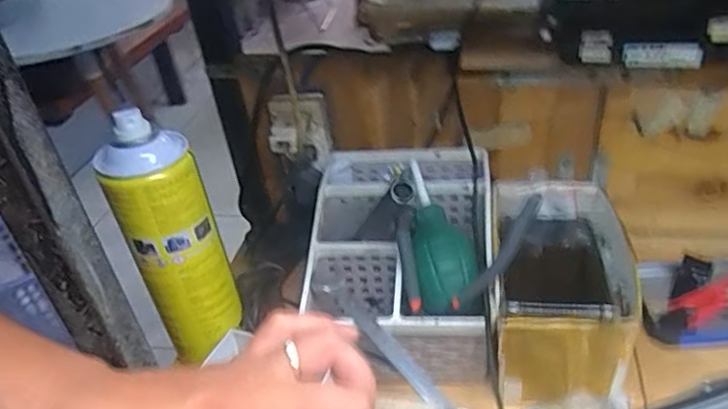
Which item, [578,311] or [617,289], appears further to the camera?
[617,289]

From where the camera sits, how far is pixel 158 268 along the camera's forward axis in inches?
17.50

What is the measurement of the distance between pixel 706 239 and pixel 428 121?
314 mm

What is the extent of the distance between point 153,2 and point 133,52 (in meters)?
0.25

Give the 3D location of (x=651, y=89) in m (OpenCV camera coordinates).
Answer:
(0.250, -0.099, 0.497)

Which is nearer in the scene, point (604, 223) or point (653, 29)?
point (653, 29)

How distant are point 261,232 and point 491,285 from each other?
0.33 m

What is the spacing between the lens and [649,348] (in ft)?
1.54

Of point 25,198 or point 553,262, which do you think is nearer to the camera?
point 25,198

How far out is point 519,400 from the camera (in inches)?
17.21

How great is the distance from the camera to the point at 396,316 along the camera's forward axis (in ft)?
1.41

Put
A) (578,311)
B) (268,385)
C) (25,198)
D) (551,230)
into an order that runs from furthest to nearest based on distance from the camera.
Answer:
1. (551,230)
2. (578,311)
3. (25,198)
4. (268,385)

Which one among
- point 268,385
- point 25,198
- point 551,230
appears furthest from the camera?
point 551,230

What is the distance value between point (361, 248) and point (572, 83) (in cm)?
23.4

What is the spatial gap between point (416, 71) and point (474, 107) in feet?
0.22

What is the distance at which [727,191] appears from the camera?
54.3cm

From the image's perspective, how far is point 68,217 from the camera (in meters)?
0.35

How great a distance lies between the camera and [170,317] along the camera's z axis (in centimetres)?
46.9

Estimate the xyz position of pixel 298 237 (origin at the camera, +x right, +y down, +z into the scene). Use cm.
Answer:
(-7.0, 3.7, 63.7)

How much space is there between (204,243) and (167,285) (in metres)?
0.05

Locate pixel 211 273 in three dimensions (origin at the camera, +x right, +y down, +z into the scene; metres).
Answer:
(-0.117, 0.055, 0.461)

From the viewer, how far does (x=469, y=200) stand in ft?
1.71

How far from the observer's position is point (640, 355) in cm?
46.8
